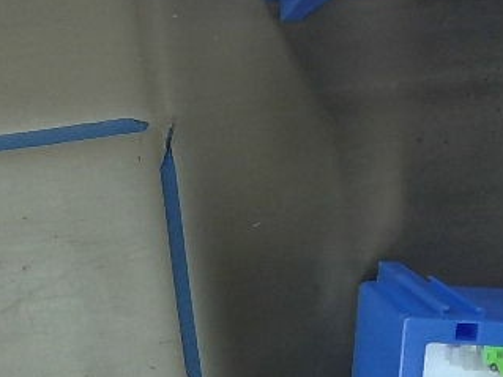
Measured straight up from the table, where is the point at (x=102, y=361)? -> 0.0 cm
